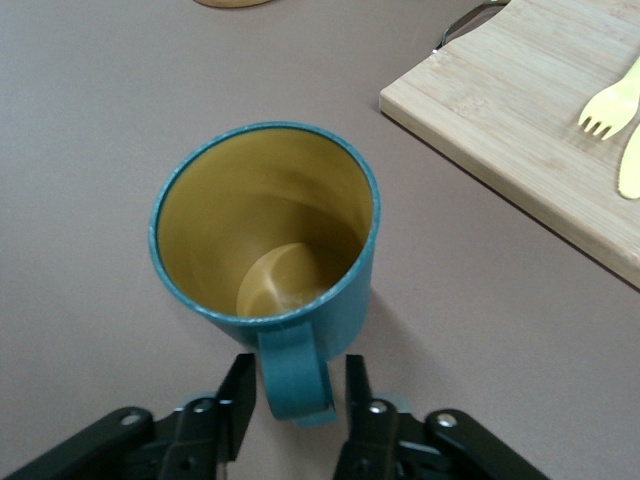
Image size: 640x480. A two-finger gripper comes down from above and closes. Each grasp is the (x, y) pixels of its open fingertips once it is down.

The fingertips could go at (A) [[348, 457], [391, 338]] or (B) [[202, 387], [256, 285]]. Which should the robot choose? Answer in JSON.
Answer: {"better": "B", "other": "misses"}

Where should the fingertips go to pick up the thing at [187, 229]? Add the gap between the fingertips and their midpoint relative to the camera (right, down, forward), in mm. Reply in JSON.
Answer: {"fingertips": [[183, 380], [269, 283]], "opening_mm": 47, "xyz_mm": [-36, 32, 146]}

